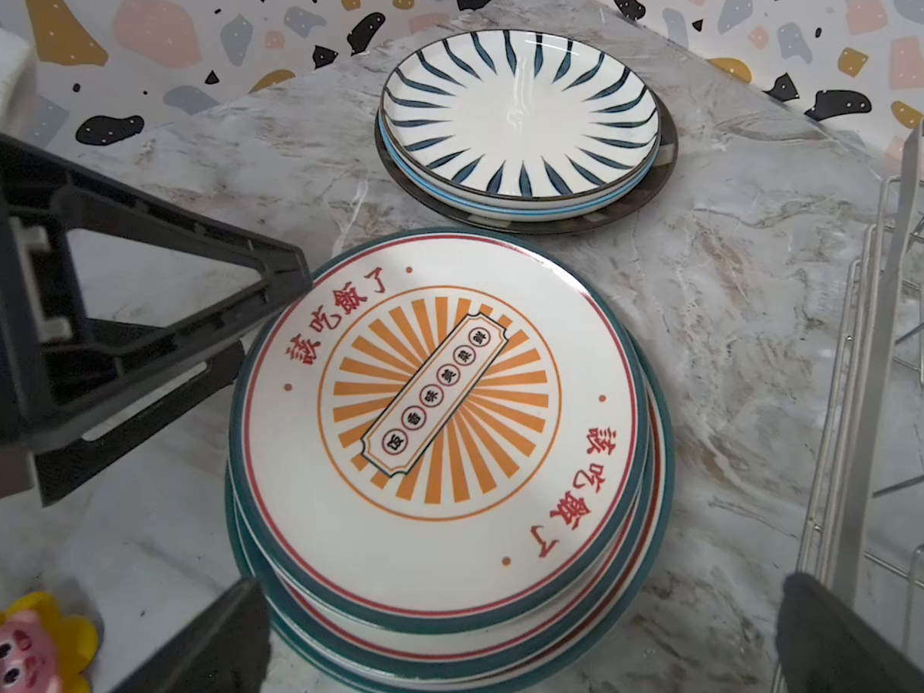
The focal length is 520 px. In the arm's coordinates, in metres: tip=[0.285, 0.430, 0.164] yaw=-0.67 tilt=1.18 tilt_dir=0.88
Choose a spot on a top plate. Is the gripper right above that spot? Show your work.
Top plate: pixel (438, 401)
Going straight down, the gripper lands at: (508, 688)
Error right in the image: about -0.033 m
Error up in the image: about 0.101 m
Image right, in the arm's axes = (cos(yaw), sin(yaw)) = (cos(-0.67), sin(-0.67)) = (0.784, -0.621)
Image up, in the arm's axes = (-sin(yaw), cos(yaw)) = (0.621, 0.784)
Move = error right * image right + error up * image up = -0.033 * (0.784, -0.621) + 0.101 * (0.621, 0.784) = (0.037, 0.100) m
Goal = tip + move = (0.285, 0.430) + (0.037, 0.100) = (0.322, 0.530) m
Distance to move = sqrt(0.037^2 + 0.100^2) = 0.107 m
Lined up (within 0.02 m)? 0.107 >= 0.02, so no
